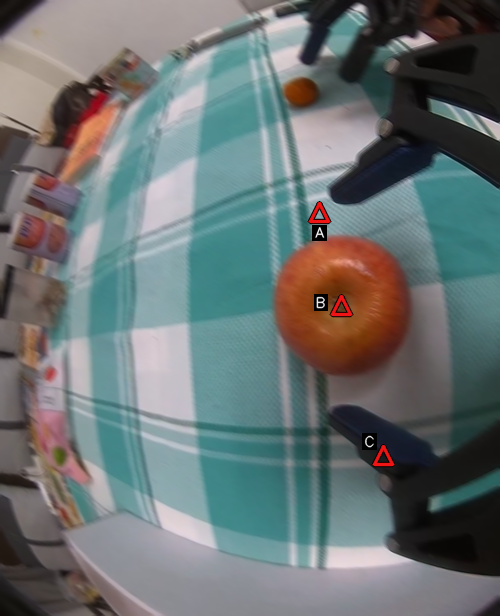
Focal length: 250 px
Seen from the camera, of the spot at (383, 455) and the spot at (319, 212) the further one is the spot at (319, 212).
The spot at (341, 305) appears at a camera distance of 9.3 centimetres.
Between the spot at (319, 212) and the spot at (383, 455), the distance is 14.5 centimetres.
